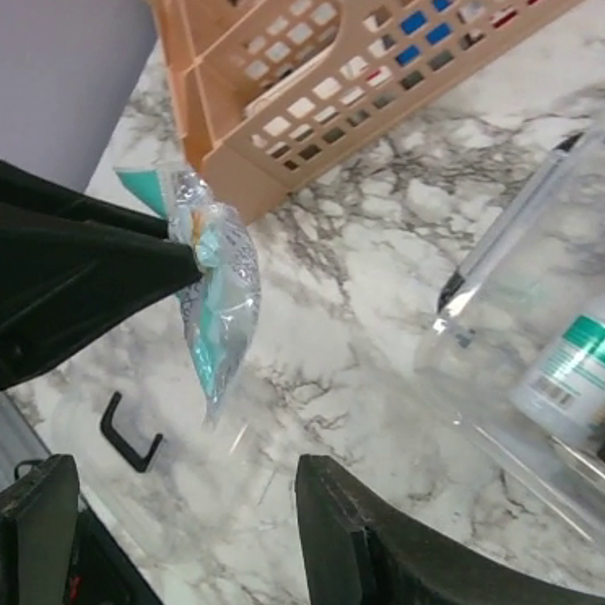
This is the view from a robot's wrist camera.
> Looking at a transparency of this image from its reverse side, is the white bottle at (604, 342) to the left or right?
left
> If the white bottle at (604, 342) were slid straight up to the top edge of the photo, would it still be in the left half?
no
